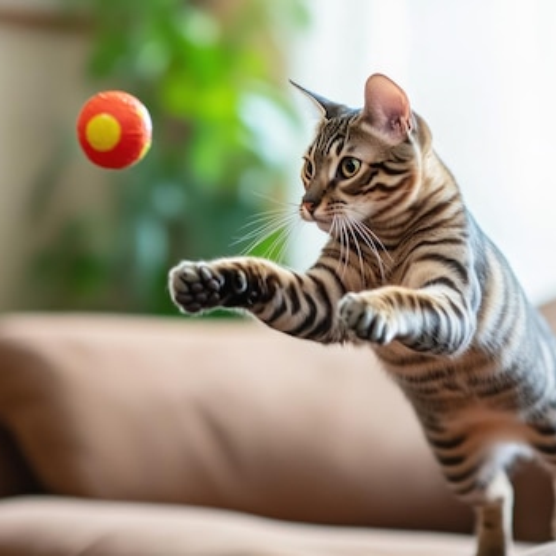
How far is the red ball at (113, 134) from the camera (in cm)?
160.8
